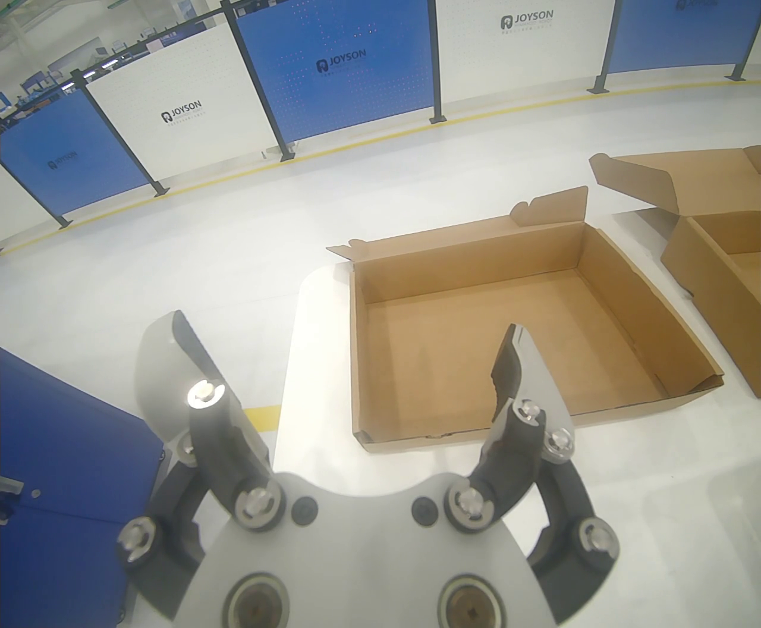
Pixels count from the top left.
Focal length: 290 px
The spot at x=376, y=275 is 0.04 m above the table.
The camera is 0.31 m above the table.
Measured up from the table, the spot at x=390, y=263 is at 0.06 m.
